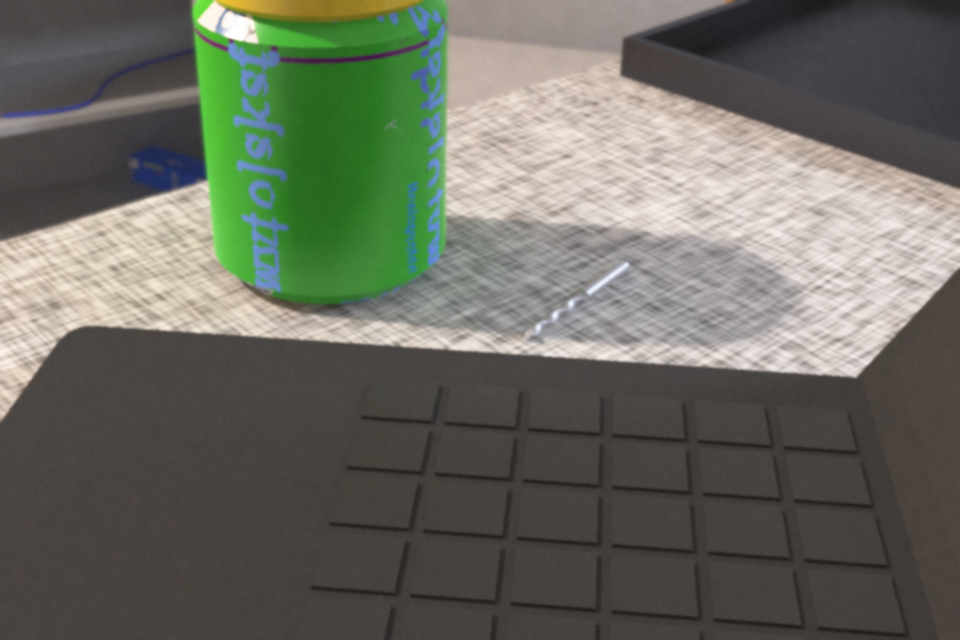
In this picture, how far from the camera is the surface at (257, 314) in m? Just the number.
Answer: 0.360
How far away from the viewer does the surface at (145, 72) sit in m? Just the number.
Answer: 1.650
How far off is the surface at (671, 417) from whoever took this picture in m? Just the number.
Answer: 0.299
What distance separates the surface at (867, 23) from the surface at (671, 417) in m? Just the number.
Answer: 0.356
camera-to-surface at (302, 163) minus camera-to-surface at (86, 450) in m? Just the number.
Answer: 0.053
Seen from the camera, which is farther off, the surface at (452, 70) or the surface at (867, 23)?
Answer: surface at (452, 70)
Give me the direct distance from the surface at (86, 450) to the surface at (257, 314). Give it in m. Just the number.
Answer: 0.085
